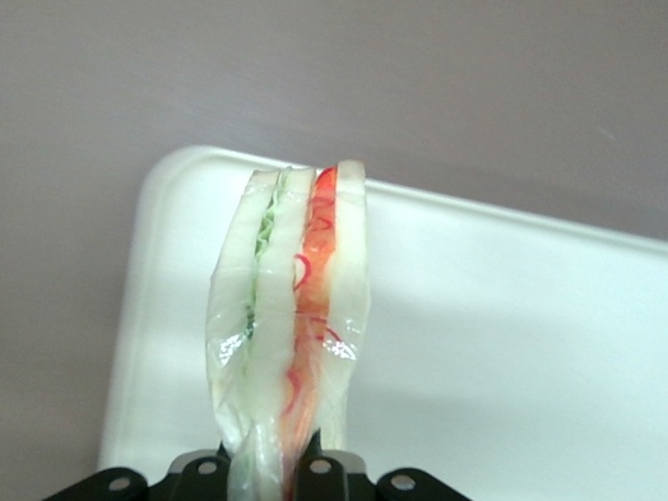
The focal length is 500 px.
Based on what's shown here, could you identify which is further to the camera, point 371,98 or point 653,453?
point 653,453

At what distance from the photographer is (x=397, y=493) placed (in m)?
0.103

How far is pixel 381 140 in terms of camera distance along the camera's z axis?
0.276m

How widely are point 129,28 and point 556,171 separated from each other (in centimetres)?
24.6

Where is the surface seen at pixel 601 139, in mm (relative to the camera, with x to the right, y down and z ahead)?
(151, -62, 287)

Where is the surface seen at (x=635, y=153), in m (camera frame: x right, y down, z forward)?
(0.172, -0.055, 0.289)

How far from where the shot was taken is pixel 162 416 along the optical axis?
27.1 centimetres

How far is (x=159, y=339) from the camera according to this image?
0.269 m

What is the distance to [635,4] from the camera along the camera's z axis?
0.284 metres

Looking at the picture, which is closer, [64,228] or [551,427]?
[64,228]

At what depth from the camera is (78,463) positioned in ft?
0.891

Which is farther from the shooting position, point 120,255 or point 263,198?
point 120,255

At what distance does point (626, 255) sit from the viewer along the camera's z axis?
29.1 cm

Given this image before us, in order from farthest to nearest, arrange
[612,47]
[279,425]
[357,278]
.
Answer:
[612,47], [357,278], [279,425]

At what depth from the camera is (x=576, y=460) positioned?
29.7cm

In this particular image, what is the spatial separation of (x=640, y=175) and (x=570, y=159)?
4.3cm

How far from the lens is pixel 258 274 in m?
0.137

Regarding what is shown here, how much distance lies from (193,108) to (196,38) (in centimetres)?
3.7

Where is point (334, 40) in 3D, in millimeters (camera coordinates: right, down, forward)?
(0, -113, 270)

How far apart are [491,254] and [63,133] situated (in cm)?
24.4

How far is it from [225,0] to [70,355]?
0.210 meters

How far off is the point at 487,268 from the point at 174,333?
0.180m

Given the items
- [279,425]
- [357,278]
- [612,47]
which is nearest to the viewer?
[279,425]
